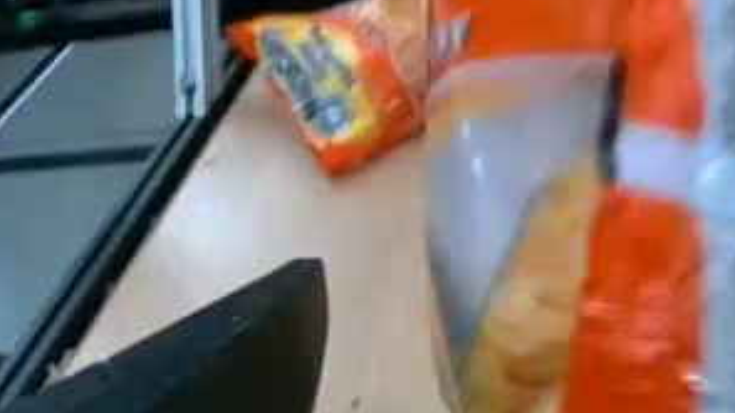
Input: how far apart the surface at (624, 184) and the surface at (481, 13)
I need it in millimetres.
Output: 32 millimetres
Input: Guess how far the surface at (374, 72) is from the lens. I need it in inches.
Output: 16 inches
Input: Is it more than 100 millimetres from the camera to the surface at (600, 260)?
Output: No
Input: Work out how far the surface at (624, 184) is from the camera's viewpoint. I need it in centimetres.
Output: 8 centimetres
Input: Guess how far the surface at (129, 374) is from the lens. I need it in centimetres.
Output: 8 centimetres
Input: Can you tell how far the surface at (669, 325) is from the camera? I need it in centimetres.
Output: 7 centimetres
